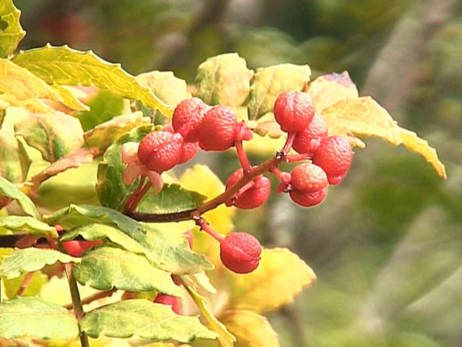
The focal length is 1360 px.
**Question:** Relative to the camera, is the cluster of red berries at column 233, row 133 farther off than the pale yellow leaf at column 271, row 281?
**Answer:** No

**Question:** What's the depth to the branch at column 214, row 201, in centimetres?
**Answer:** Approx. 14.9 cm

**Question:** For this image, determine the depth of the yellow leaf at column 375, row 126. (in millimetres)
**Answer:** Approx. 159 mm

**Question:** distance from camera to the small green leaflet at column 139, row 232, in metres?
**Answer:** Approx. 0.147 m

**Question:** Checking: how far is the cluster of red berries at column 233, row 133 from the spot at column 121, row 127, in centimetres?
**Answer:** Approx. 1.8 cm

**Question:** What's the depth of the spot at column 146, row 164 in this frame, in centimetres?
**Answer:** Approx. 15.0 cm

